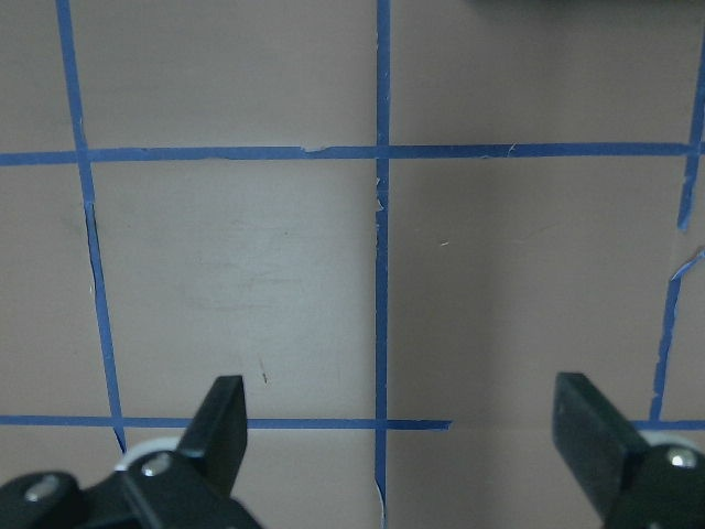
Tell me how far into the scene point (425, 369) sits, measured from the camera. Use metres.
0.442
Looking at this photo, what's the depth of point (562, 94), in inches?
15.2
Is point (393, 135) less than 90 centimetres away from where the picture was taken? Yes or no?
Yes
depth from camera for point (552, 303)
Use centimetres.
42.5
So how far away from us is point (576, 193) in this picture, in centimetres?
40.3
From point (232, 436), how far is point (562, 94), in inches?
14.1
